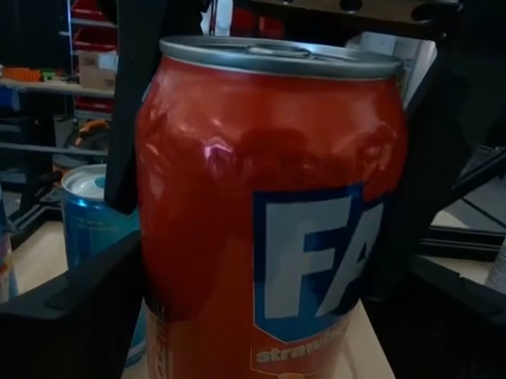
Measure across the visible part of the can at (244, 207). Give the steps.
Physical span ≈ 5.3 cm
Endpoints: (139, 207), (384, 207)
Apparent span = 384 - 139 = 245 px
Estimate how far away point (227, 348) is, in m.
0.074
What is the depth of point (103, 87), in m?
2.599
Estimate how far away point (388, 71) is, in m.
0.062
